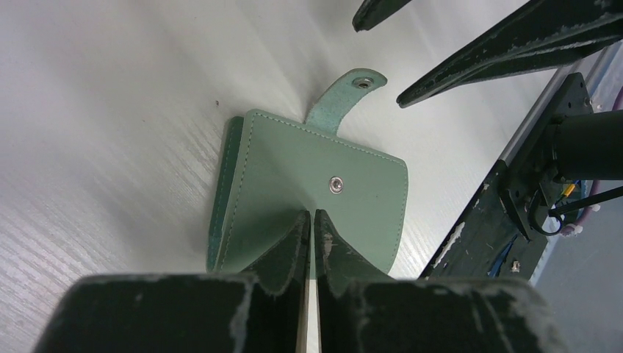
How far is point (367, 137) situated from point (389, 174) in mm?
29

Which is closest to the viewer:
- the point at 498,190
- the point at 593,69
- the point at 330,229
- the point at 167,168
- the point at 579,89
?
the point at 330,229

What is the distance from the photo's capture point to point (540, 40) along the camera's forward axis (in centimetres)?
10.5

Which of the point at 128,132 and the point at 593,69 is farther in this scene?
the point at 593,69

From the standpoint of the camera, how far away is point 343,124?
0.619 feet

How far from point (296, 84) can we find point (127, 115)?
3.28 inches

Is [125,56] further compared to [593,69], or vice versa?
[593,69]

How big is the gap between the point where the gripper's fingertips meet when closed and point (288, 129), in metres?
0.04

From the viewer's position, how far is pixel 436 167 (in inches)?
9.21

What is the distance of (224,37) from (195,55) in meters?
0.02

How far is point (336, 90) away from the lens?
0.16 meters

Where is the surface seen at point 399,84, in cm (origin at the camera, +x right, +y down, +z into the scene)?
(5.6, -6.2, 21.4)

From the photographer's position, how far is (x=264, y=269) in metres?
0.08

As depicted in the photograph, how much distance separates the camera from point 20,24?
0.372 feet

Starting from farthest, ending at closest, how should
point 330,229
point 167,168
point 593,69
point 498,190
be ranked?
point 593,69, point 498,190, point 167,168, point 330,229

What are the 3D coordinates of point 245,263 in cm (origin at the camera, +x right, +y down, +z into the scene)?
(-3.1, 3.8, 14.0)

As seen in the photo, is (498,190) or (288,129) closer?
(288,129)

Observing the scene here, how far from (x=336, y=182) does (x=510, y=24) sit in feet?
0.32

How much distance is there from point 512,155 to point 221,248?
0.27 meters

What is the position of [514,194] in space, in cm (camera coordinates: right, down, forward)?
(17.2, 1.5, 27.4)

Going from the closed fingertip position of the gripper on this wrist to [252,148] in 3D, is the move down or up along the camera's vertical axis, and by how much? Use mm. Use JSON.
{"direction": "up", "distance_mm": 32}

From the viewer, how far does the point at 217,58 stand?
15.0 centimetres

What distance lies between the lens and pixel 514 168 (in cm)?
27.9

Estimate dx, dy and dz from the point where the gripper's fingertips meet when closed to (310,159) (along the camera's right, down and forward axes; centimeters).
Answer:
(-0.1, -2.7, 0.8)

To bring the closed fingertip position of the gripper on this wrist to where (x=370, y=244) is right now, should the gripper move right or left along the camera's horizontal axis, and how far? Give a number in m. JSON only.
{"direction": "right", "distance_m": 0.032}

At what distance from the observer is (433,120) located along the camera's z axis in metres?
0.23

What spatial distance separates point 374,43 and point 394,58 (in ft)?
0.06
